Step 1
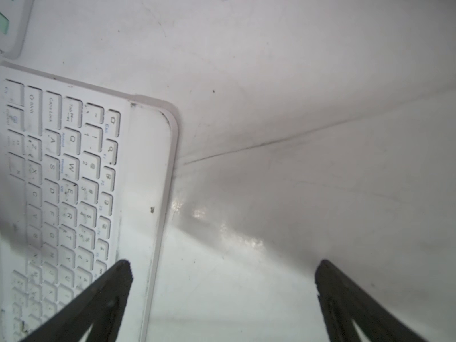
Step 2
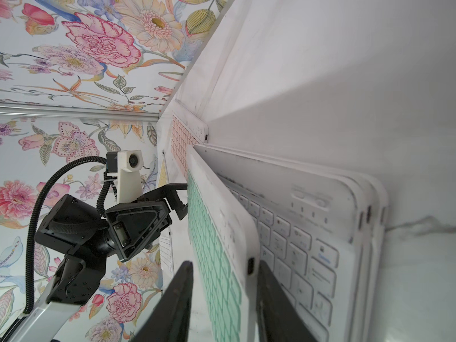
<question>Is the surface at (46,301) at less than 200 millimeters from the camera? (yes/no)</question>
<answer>No.</answer>
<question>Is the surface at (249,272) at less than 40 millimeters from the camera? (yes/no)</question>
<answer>No.</answer>
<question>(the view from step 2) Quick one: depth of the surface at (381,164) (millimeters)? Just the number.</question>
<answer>105</answer>
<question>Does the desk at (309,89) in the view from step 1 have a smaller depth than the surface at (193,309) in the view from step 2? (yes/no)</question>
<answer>Yes.</answer>
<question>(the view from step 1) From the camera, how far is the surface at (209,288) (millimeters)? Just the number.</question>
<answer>121</answer>
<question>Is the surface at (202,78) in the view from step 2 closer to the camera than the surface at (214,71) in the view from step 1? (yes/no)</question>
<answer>No.</answer>
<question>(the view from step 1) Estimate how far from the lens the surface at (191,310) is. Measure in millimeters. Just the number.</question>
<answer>128</answer>
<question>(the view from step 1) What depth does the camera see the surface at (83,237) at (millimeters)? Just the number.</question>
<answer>138</answer>
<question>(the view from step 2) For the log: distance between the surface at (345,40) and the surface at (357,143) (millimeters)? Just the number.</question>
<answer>59</answer>
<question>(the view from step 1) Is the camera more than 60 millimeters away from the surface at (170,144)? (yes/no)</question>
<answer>Yes.</answer>
